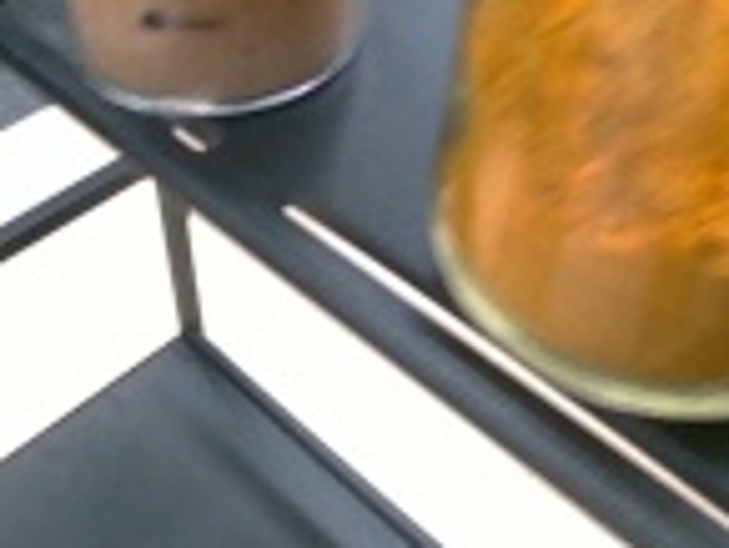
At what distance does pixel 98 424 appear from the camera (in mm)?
499

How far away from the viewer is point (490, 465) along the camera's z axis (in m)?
0.493

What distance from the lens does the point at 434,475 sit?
0.488 meters

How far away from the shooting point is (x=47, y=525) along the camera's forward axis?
466 millimetres

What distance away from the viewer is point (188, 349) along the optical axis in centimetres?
52.9

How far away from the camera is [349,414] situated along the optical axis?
0.509 meters

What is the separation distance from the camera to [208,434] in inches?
19.60
